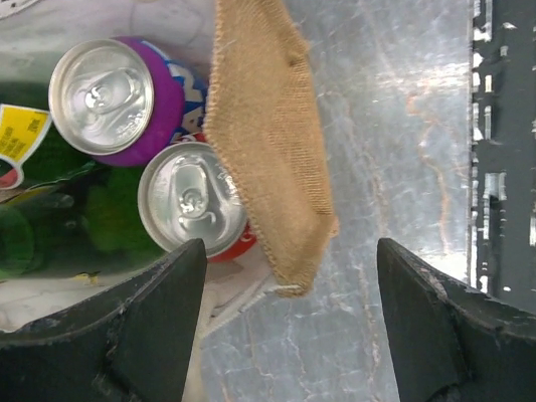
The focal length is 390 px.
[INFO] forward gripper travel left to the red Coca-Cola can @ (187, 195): 3 cm
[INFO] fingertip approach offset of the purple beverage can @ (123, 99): 7 cm
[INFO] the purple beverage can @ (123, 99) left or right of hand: left
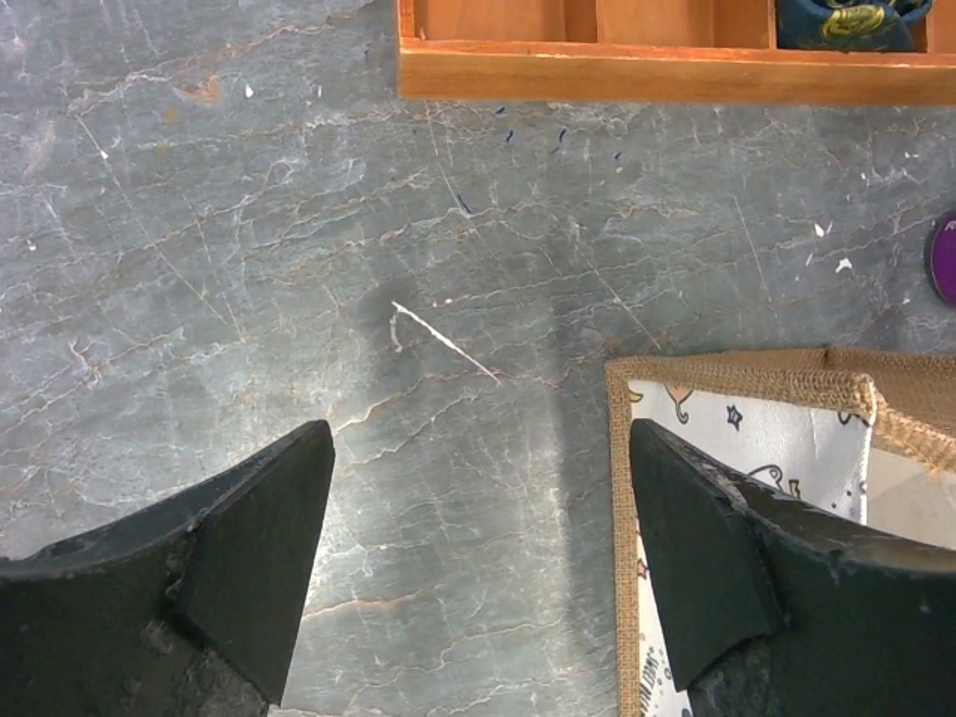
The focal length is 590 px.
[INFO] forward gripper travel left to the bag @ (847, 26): 19 cm
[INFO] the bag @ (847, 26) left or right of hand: right
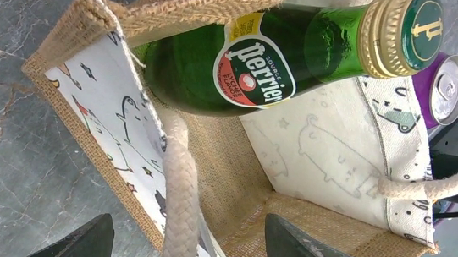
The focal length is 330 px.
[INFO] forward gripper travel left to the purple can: 13 cm
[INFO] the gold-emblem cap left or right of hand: right
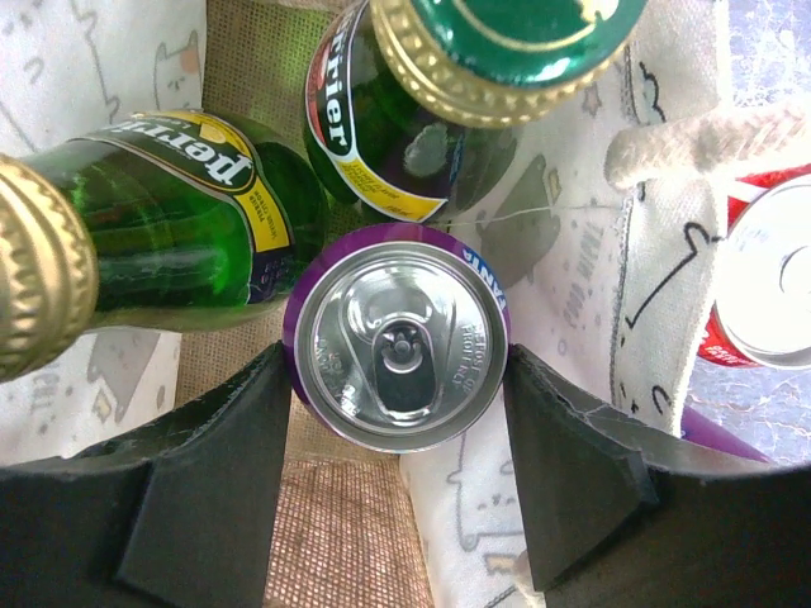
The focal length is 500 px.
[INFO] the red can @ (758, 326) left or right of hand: right
